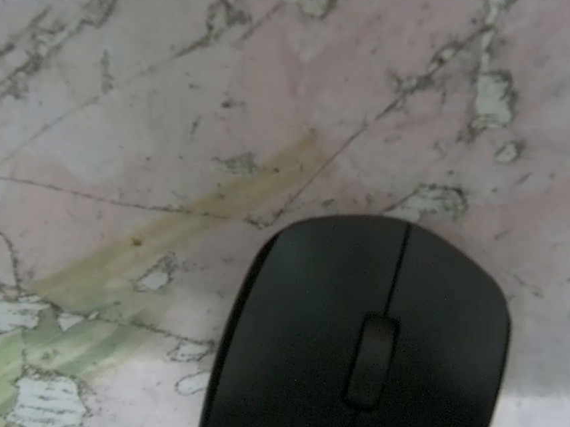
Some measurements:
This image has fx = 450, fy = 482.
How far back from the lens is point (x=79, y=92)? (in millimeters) around 98 mm
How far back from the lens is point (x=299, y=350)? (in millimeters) around 85 mm
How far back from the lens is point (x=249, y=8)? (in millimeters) around 86 mm
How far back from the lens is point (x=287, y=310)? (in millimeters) around 85 mm
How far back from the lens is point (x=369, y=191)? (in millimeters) around 94 mm
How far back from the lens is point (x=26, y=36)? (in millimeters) around 96 mm
